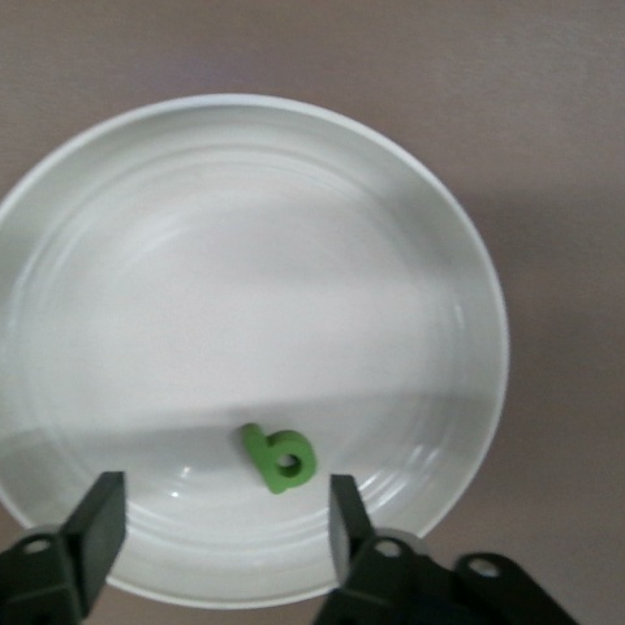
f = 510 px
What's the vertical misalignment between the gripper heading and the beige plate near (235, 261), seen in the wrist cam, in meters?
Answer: Up: 0.076 m.
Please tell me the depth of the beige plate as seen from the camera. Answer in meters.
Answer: 0.189 m.
